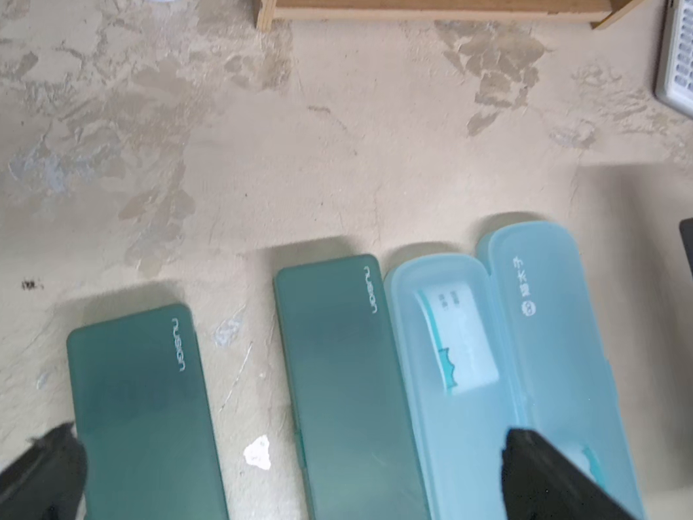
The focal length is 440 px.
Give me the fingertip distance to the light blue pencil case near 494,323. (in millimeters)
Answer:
The light blue pencil case near 494,323 lies roughly 245 mm from the fingertips.
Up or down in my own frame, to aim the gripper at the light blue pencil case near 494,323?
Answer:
In the gripper's frame, the vertical direction toward the light blue pencil case near 494,323 is down.
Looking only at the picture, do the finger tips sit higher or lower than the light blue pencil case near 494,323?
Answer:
The finger tips are lower in the picture.
